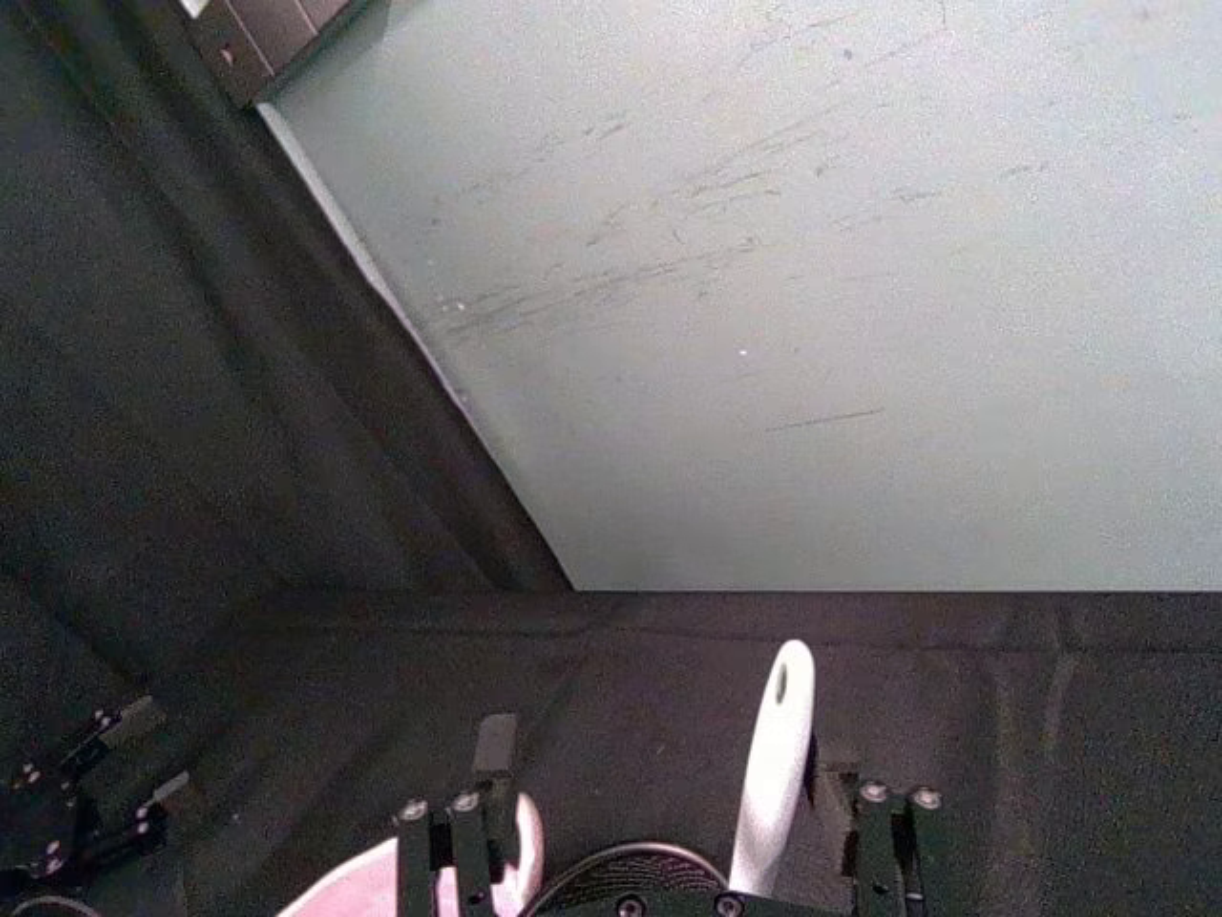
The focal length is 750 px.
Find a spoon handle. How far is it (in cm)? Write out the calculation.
Pixel: (776, 761)
Endpoints: (749, 762), (803, 773)
Span in the image = sqrt((803 - 749)**2 + (773 - 762)**2) = 55 px
Physical span ~ 1.3 cm
Depth = focal length * physical span / span in the image = 750 * 1.3 / 55 = 17.7 cm
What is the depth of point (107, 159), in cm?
78.4
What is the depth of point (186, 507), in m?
0.871
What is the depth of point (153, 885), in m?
0.518
